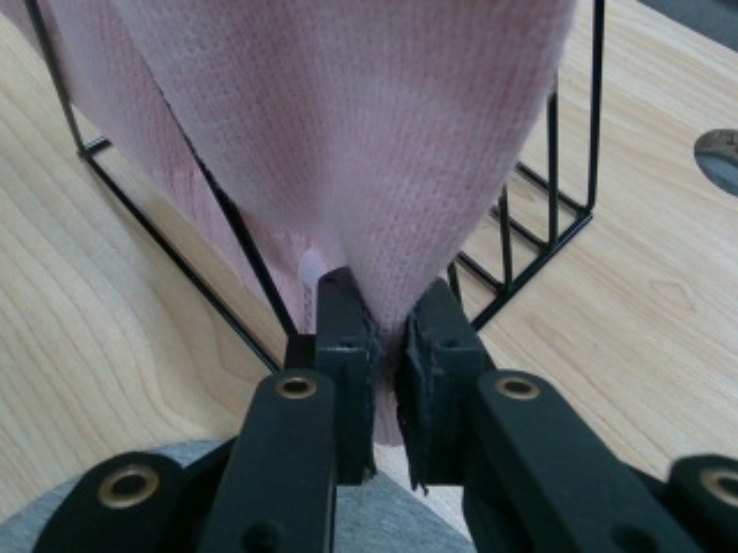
What's the distance from my viewpoint to the point at x=623, y=277?
[1] 5.6 in
[2] 14.9 in
[3] 9.1 in
[4] 24.2 in

[3] 9.1 in

Estimate, in the real 3D scene, the distance from the point at x=575, y=111 to the point at x=12, y=468.
[1] 2.3 in
[2] 7.0 in
[3] 12.1 in
[4] 4.0 in

[3] 12.1 in

Tell me the distance from the camera to the point at x=575, y=111.
[1] 6.2 in
[2] 11.1 in

[2] 11.1 in

